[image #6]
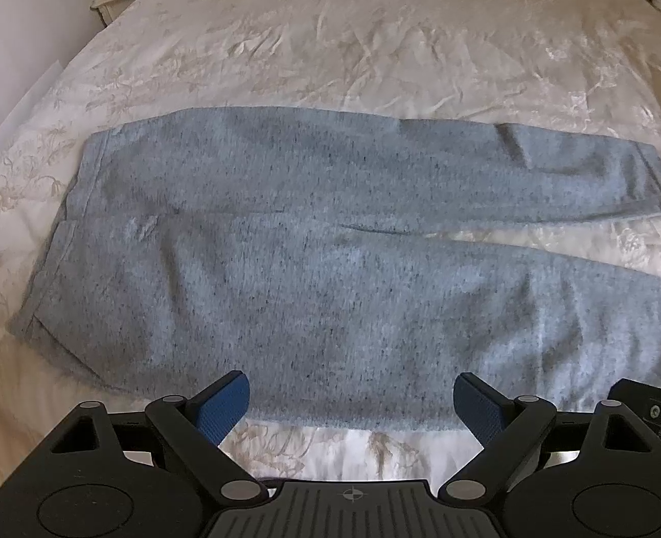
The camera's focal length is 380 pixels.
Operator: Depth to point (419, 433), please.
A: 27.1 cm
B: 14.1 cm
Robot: A
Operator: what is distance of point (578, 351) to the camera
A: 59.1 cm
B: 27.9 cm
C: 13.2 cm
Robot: B
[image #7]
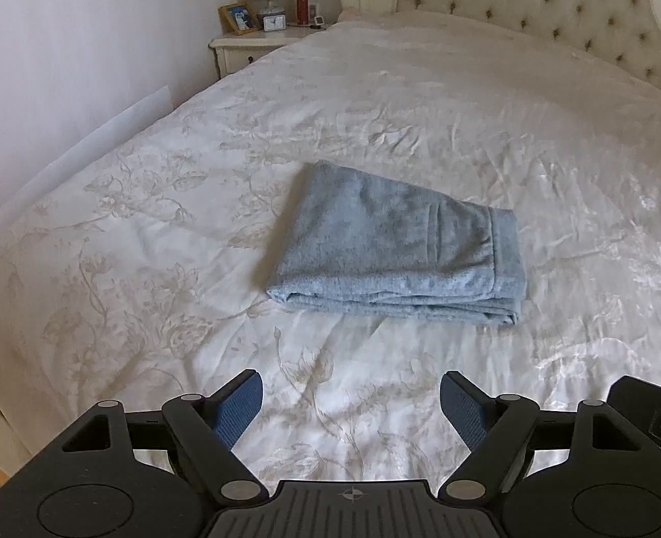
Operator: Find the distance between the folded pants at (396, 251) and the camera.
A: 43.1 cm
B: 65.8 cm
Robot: A
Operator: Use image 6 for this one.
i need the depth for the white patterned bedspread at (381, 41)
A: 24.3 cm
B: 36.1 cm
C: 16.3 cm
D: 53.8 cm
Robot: D
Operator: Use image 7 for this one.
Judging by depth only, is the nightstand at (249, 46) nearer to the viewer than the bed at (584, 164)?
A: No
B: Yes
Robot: A
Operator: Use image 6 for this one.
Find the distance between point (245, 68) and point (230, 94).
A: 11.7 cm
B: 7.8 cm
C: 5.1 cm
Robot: B
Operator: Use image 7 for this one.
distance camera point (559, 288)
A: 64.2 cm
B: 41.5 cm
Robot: B
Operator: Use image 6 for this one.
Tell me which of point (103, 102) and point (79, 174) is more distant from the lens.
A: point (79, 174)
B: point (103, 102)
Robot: B
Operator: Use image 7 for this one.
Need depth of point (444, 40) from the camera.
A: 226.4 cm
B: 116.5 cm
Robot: B
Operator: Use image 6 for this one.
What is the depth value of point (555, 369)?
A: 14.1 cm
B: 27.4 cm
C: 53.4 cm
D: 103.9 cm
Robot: B
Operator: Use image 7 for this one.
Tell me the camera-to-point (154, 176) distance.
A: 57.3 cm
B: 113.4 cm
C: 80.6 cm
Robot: A
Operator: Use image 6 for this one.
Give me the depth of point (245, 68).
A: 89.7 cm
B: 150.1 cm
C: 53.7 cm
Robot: C
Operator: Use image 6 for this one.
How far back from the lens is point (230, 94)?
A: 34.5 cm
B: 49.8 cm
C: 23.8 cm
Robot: B
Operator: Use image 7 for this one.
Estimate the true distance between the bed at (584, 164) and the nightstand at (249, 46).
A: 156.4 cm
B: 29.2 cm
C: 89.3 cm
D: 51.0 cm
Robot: A
